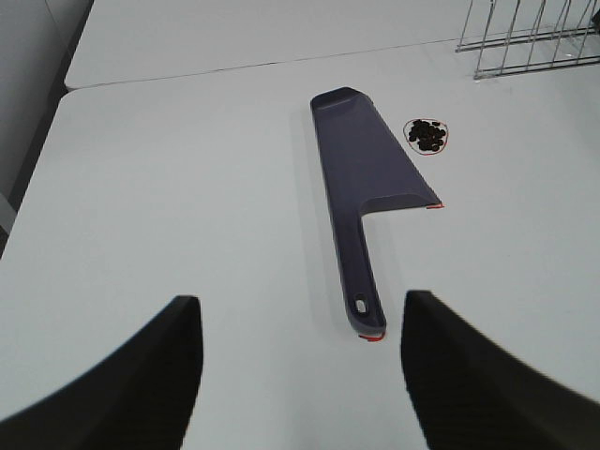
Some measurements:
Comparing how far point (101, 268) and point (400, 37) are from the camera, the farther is point (400, 37).
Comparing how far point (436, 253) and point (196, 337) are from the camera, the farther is point (436, 253).
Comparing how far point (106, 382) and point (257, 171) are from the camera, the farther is point (257, 171).
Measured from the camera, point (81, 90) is 648 millimetres away.
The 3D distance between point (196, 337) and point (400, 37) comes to 658 millimetres.
